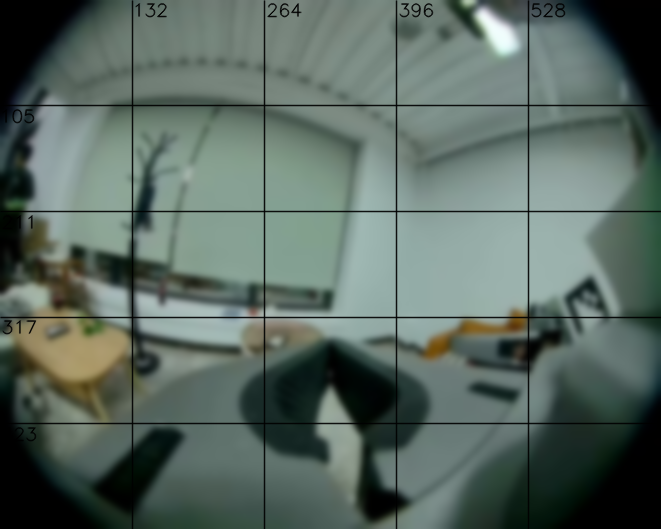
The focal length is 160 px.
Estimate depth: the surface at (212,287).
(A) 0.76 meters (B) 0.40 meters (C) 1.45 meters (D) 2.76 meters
(C) 1.45 meters
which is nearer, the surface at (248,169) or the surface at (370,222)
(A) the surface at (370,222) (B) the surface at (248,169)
(B) the surface at (248,169)
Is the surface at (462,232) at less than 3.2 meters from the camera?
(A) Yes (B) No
(A) Yes
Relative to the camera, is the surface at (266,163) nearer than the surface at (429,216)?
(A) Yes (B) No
(A) Yes
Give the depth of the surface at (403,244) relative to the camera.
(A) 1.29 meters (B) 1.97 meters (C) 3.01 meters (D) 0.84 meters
(B) 1.97 meters
